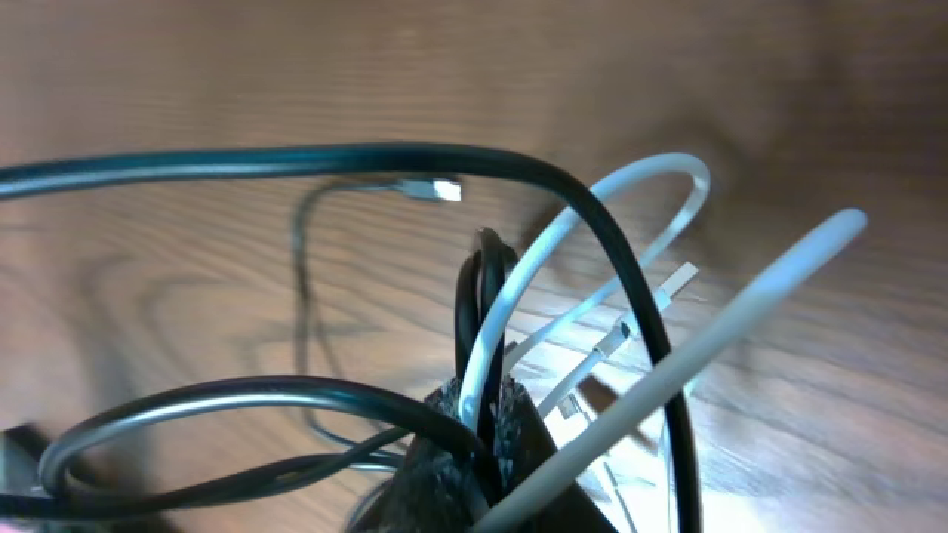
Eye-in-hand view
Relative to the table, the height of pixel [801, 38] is 0.0 cm.
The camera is 16.2 cm above the table.
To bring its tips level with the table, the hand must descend 8.5 cm.
